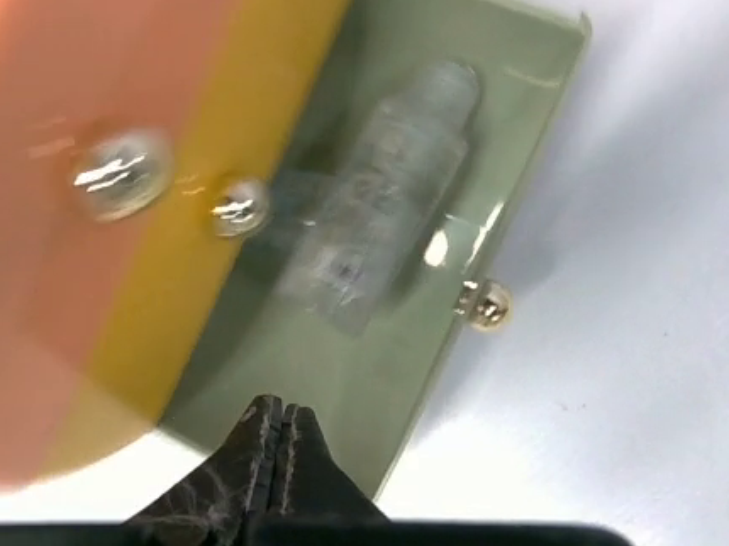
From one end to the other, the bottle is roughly 108 mm.
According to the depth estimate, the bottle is 258 mm from the camera.
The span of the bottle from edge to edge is 41 mm.
